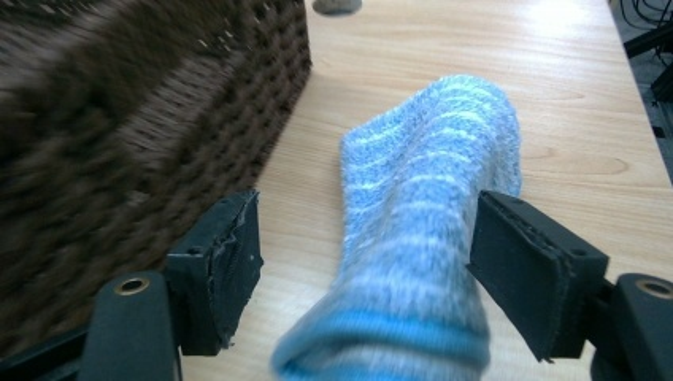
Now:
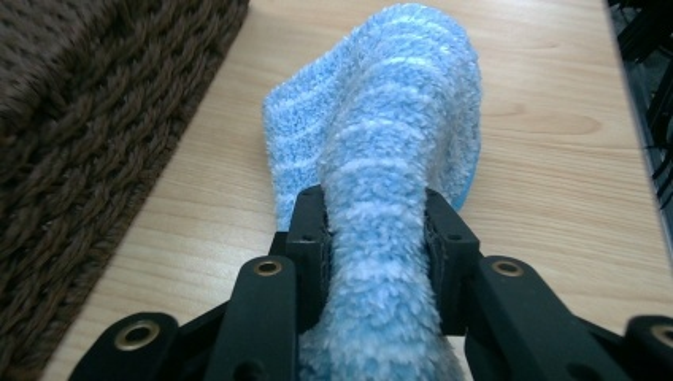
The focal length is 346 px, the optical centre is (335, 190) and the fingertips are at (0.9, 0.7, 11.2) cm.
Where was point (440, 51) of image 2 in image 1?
[484, 107]
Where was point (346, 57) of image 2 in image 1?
[411, 112]
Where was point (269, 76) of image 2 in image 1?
[328, 127]
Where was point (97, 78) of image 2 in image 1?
[213, 133]
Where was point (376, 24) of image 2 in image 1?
[435, 90]
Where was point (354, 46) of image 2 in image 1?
[418, 105]
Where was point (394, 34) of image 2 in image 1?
[449, 96]
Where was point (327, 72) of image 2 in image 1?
[395, 121]
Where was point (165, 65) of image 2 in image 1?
[254, 121]
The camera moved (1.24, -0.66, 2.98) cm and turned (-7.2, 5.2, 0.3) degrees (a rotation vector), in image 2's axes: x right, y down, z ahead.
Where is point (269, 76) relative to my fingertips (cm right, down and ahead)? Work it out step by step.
Match in image 1: (328, 127)
Lens distortion: small
With the camera's turn undone = (328, 127) rotated by (7.2, -5.2, -0.3) degrees = (295, 80)
Parallax in x = 295 − 269 = 26 px
Pixels from centre = 295 − 335 = -40 px
Depth = (focal length × move right − pixels from centre × move ahead) / parallax = (346 × 1.24 − (-40) × 2.98) / 26 = (429.04 − (-119.2)) / 26 = 548.24 / 26 = 21.1 cm
Right of the camera = (x − centre x) × depth / focal length = (269 − 335) × 21.1 / 346 = -4.0 cm
Down from the camera = (y − centre y) × depth / focal length = (76 − 190) × 21.1 / 346 = -7.0 cm
Offset = (right, down, depth) − fingertips = (-4.0, -7.0, 21.1) − (0.9, 0.7, 11.2) = (-4.9, -7.7, 9.9) cm
Is that point where the fingertips would close? no
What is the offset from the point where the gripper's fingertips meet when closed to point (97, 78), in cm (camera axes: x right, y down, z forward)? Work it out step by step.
Match in image 1: (213, 133)
Lens distortion: small
With the camera's turn undone = (213, 133) rotated by (7.2, -5.2, -0.3) degrees = (172, 85)
Parallax in x = 172 − 97 = 75 px
Pixels from centre = 172 − 335 = -163 px
Depth = (focal length × move right − pixels from centre × move ahead) / parallax = (346 × 1.24 − (-163) × 2.98) / 75 = (429.04 − (-485.74)) / 75 = 914.78 / 75 = 12.2 cm
Right of the camera = (x − centre x) × depth / focal length = (97 − 335) × 12.2 / 346 = -8.4 cm
Down from the camera = (y − centre y) × depth / focal length = (78 − 190) × 12.2 / 346 = -3.9 cm
Offset = (right, down, depth) − fingertips = (-8.4, -3.9, 12.2) − (0.9, 0.7, 11.2) = (-9.3, -4.6, 1.0) cm
Is that point where the fingertips would close? no
